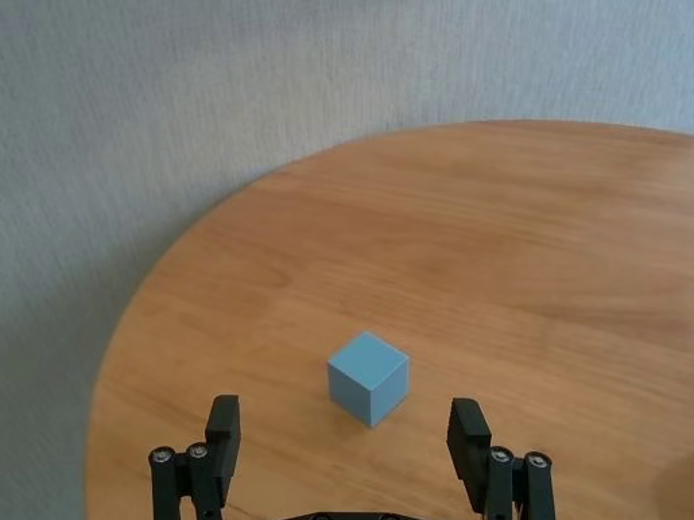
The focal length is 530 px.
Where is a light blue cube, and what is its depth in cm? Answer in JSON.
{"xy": [367, 371], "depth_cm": 26.2}
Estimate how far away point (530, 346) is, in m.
0.31
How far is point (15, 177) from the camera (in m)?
0.38
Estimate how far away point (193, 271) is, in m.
0.39
